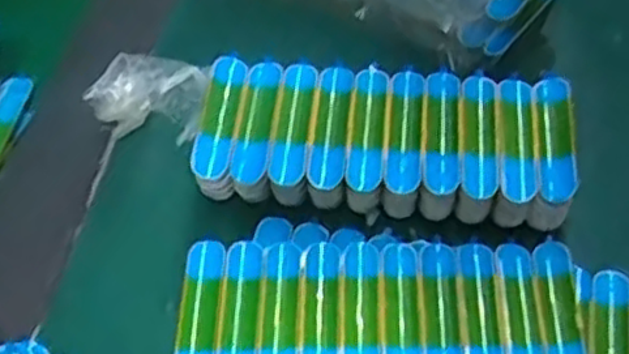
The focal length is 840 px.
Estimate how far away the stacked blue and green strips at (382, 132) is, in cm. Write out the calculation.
Edge pixels: (196, 132), (576, 159)
True size ≈ 16.3 cm
Size in the image = √((576 - 196)² + (159 - 132)²) = 381 px
Distance = focal length · true size / size in the image = 840 · 16.3 / 381 = 35.9 cm
